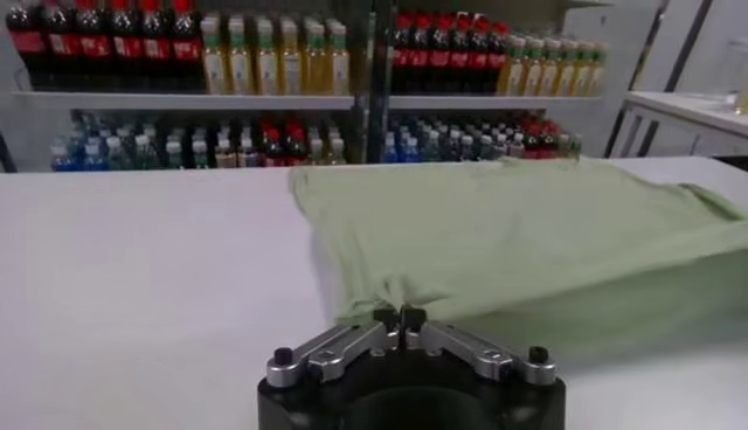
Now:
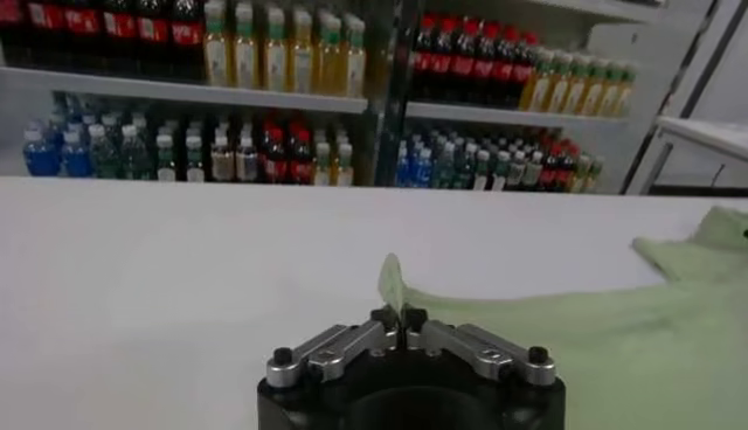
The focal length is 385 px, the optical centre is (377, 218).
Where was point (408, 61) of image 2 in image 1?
[387, 58]
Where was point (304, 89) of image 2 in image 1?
[295, 91]
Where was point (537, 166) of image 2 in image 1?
[519, 147]
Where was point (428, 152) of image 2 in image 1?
[414, 141]
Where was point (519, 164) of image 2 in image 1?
[501, 146]
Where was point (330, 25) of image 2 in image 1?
[314, 31]
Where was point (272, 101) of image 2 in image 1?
[267, 104]
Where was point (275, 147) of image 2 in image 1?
[273, 146]
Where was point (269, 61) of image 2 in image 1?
[261, 68]
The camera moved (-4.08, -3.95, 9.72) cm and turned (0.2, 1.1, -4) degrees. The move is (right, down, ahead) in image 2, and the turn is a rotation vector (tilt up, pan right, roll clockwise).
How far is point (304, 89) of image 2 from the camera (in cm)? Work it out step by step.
Match in image 1: (295, 91)
Lens distortion: small
Corrected for the turn = (295, 91) rotated by (-0.2, -1.1, 4) degrees = (296, 86)
Shift in x = 296 − 304 = -8 px, too small to triangulate
Estimated depth ≈ 98.4 cm
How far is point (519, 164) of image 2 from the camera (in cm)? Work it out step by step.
Match in image 1: (501, 146)
Lens distortion: small
Corrected for the turn = (501, 146) rotated by (-0.2, -1.1, 4) degrees = (497, 156)
Shift in x = 497 − 519 = -22 px
Pixels from centre = 497 − 377 = 120 px
Depth = (focal length × move right − pixels from centre × move ahead) / shift = (385 × (-4.08) − 120 × 9.72) / (-22) = (-1570.8 − 1166.4) / (-22) = -2737.2 / (-22) = 124.4 cm
